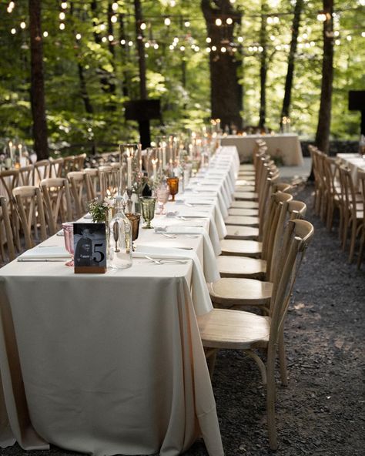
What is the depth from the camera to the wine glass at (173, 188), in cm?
514.1
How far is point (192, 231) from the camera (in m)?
3.73
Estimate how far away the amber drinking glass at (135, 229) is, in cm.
357.2
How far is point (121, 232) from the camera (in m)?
3.05
